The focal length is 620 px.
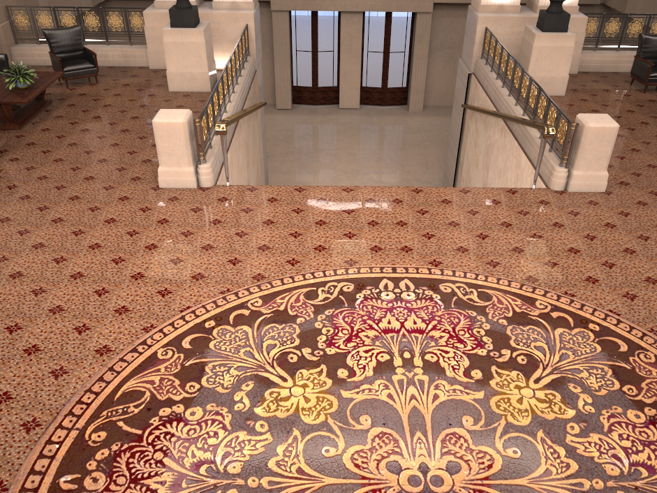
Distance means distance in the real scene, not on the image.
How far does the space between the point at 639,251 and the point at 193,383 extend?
4620 millimetres

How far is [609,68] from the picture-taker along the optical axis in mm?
11865

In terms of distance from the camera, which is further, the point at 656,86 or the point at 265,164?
the point at 265,164

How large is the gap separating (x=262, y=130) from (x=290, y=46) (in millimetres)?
6510

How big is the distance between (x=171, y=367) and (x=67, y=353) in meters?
0.87

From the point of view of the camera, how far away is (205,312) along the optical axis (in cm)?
532

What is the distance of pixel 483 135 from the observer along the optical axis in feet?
35.2

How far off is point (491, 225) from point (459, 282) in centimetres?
122

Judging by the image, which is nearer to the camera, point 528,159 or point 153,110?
point 528,159

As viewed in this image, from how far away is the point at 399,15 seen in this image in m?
18.2

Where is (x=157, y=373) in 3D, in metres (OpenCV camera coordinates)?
(-1.31, 0.97, 4.64)

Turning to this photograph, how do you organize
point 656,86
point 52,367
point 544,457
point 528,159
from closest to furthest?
point 544,457 < point 52,367 < point 528,159 < point 656,86

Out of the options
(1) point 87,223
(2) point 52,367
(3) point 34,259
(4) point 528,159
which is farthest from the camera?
(4) point 528,159

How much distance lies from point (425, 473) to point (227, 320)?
2.21 metres

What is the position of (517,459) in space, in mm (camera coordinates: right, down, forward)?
(1250, 1404, 3941)

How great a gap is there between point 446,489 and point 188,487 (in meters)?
1.62

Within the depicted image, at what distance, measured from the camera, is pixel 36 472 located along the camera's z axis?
3.83 m

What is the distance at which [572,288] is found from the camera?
5.66 meters

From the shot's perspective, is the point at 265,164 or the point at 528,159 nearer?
the point at 528,159

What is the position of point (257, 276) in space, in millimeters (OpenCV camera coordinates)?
(-671, 288, 5802)

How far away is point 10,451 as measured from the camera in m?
3.97

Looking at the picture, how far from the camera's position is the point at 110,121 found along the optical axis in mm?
9388

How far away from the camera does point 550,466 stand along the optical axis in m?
3.89
